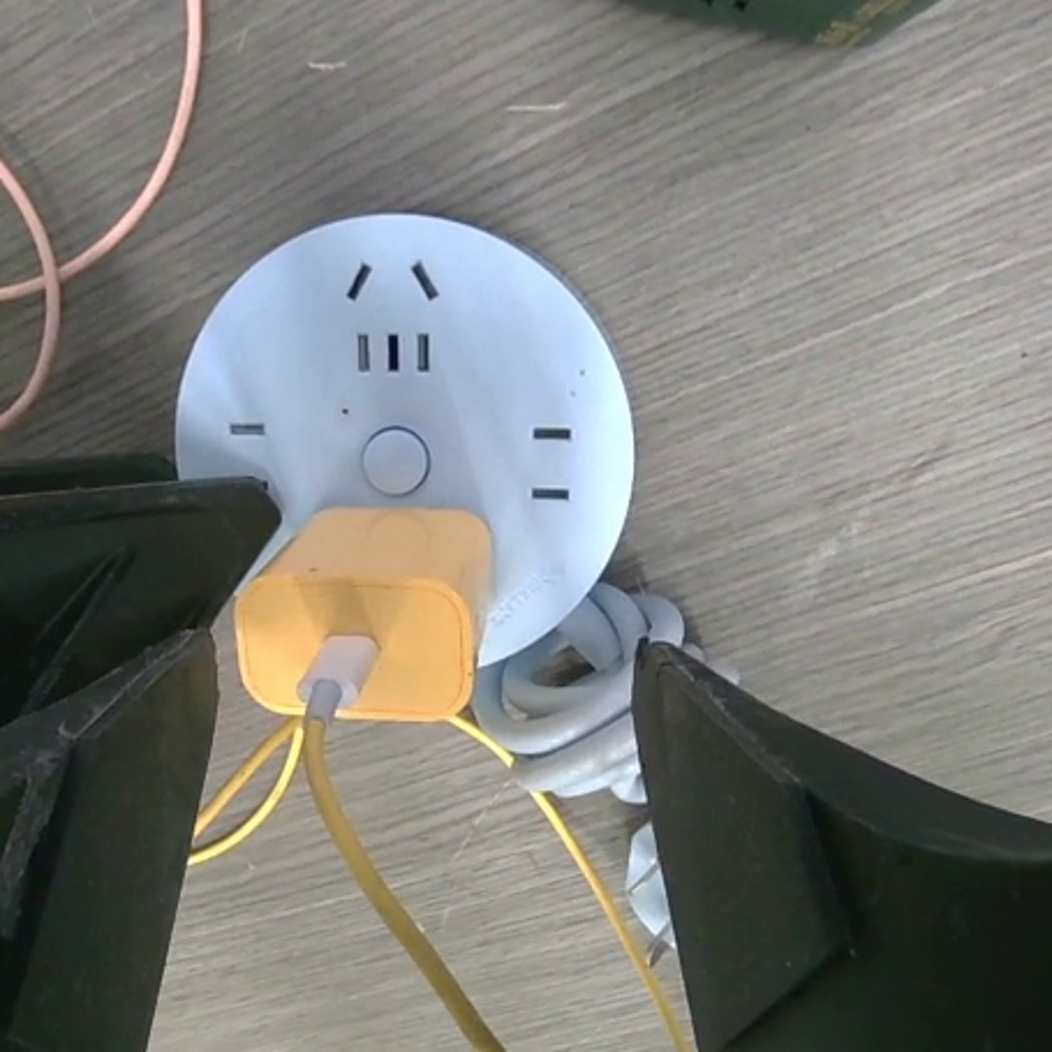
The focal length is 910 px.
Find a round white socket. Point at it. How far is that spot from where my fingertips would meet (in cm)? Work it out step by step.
Where the fingertips would meet: at (421, 663), depth ≈ 14.9 cm
Round white socket: at (396, 359), depth ≈ 18.5 cm
Forward = object depth - fingertip depth = 18.5 - 14.9 = 3.6 cm
Right of the fingertips ≈ -0.6 cm
Down from the fingertips ≈ -5.8 cm
Total distance = √(forward² + right² + down²) = √(3.6² + (-0.6)² + (-5.8)²) = 6.9 cm
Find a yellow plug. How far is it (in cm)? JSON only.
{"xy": [391, 576], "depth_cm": 15.4}
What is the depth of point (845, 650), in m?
0.225
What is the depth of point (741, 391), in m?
0.208
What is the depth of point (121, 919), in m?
0.106
